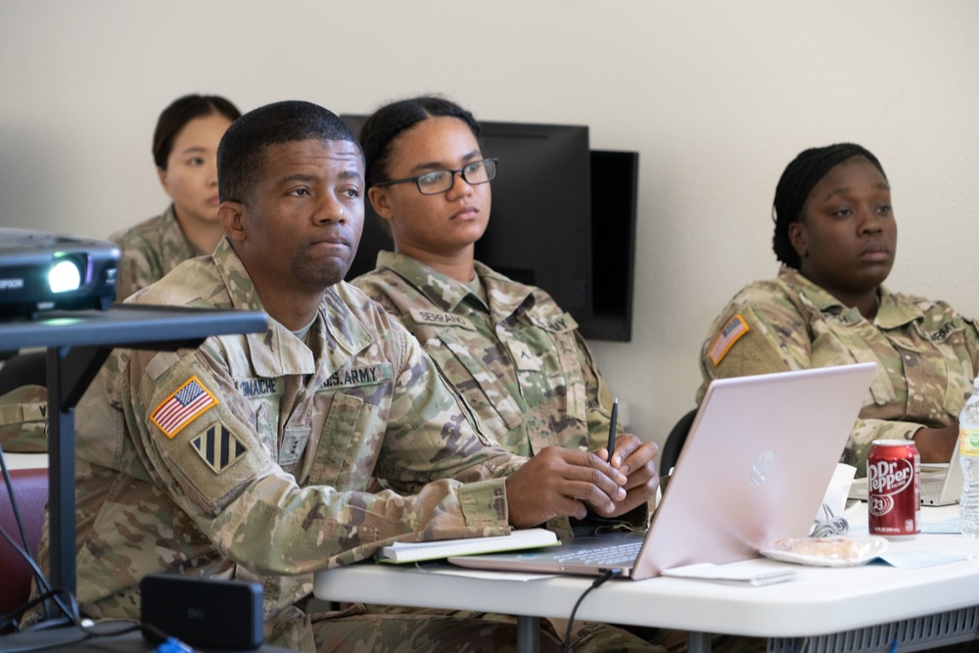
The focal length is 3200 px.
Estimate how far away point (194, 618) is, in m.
3.477
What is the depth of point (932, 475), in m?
4.257
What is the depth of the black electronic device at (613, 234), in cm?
568.3
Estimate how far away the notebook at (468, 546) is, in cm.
378.1
